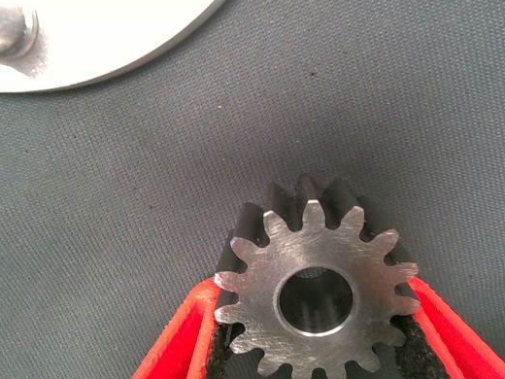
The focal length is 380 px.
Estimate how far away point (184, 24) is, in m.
0.080
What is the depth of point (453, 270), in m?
0.099
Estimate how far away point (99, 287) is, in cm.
10.1
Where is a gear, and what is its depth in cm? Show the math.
Location: (319, 300)
Edge pixels: (240, 219), (371, 346)
Span in pixels = sqrt((371 - 240)**2 + (346 - 219)**2) = 182 px
True span ~ 3.7 cm
Distance = focal length * true span / span in pixels = 380 * 3.7 / 182 = 7.7 cm
